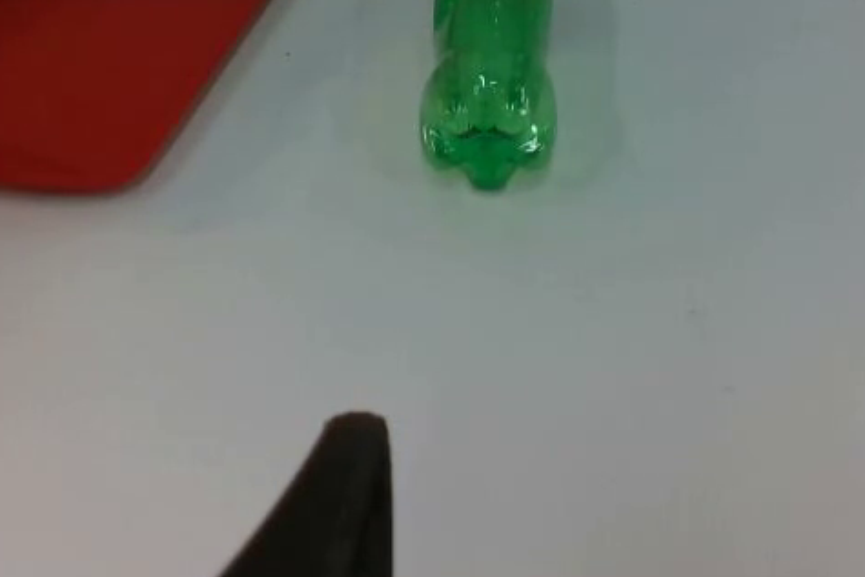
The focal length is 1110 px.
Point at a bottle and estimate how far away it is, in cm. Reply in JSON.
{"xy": [487, 108], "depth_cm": 47.5}
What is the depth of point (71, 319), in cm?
47.1
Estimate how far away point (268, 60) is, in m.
0.570
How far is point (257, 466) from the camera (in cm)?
42.3
